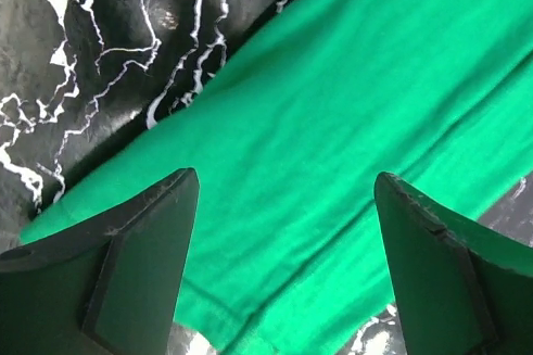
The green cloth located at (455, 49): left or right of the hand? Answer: right
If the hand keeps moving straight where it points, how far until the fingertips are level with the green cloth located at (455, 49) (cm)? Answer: about 9.3 cm
